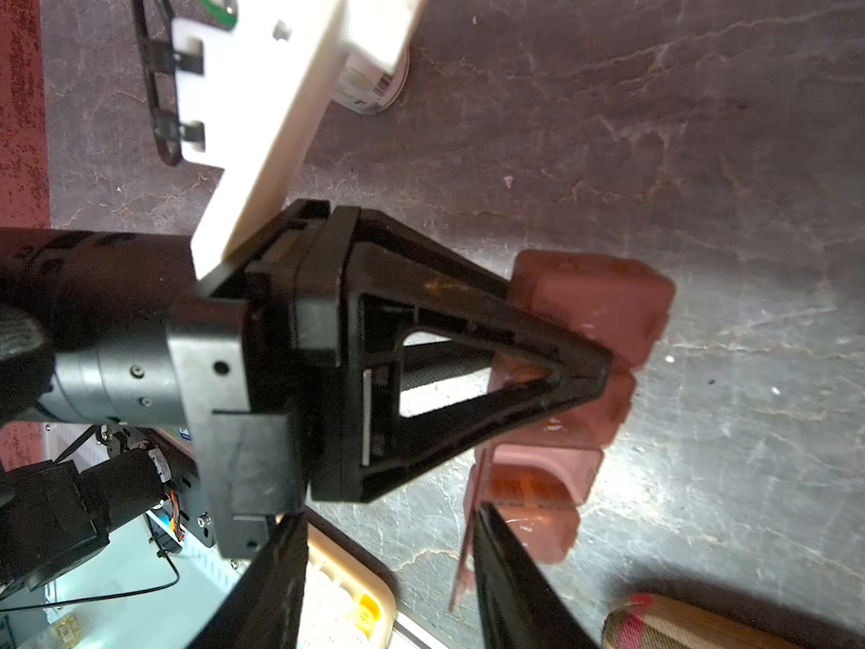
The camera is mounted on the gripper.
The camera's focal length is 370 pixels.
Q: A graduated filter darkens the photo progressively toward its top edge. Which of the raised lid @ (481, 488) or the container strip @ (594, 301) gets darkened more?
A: The container strip
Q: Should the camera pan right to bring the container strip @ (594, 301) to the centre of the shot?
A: Yes
